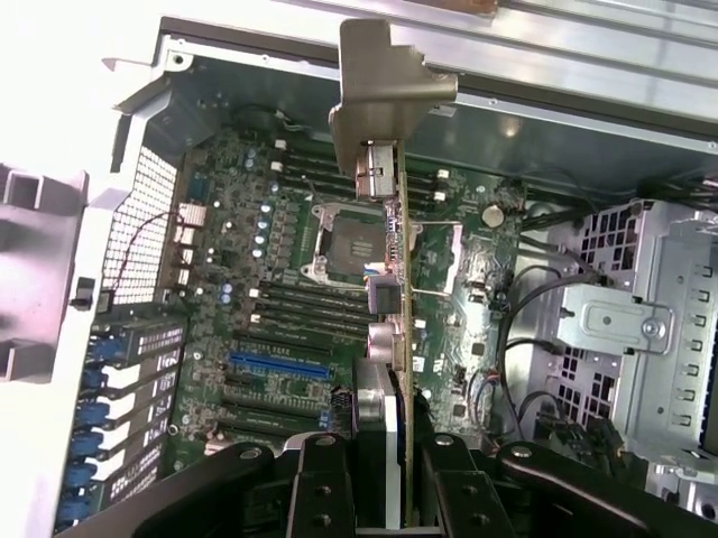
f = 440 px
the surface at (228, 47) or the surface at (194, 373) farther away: the surface at (194, 373)
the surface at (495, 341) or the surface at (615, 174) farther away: the surface at (495, 341)
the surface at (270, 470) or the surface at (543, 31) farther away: the surface at (543, 31)
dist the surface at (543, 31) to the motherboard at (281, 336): 40 centimetres
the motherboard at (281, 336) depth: 40 centimetres
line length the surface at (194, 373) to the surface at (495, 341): 28 centimetres
